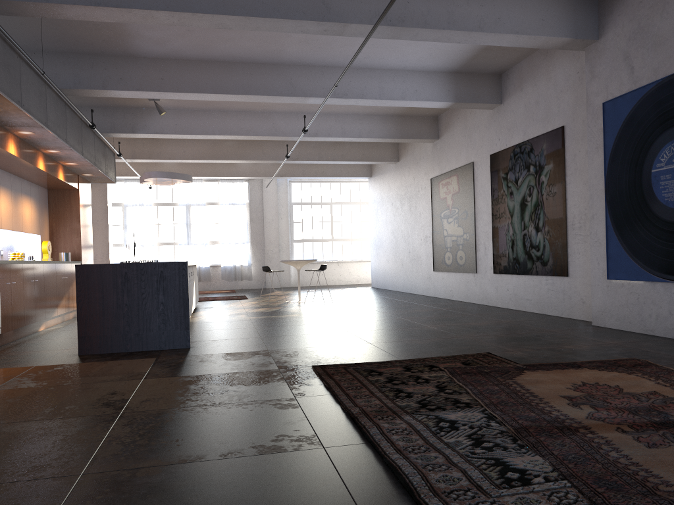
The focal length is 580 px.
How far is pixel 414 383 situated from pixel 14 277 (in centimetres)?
593

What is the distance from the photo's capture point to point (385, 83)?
937 centimetres

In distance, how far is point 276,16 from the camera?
6.09 m

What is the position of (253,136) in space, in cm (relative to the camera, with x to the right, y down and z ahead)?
(-220, -261, 1178)

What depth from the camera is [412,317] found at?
886 cm

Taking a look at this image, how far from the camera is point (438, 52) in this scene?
871 cm

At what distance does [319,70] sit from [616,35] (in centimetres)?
435

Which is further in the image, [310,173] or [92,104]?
[310,173]

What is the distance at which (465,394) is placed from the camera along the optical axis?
150 inches

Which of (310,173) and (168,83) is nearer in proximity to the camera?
(168,83)

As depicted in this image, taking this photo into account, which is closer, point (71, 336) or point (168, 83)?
point (71, 336)

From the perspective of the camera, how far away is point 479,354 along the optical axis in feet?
17.6

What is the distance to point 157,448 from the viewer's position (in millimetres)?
2955

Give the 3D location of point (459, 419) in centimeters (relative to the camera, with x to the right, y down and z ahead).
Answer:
(53, 84, 318)

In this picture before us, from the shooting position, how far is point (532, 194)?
9020mm

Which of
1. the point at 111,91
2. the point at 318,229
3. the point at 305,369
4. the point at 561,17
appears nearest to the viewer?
the point at 305,369

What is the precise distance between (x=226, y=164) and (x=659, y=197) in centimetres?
1338

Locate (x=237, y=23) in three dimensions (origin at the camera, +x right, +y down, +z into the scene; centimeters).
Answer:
(-132, -257, 618)

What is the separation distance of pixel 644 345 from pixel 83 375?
516 centimetres

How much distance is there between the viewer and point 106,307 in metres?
6.23

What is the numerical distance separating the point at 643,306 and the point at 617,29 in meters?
3.17

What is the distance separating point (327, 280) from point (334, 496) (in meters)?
18.7

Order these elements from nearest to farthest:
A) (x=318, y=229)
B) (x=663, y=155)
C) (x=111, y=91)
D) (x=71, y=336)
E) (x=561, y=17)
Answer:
(x=663, y=155)
(x=561, y=17)
(x=71, y=336)
(x=111, y=91)
(x=318, y=229)
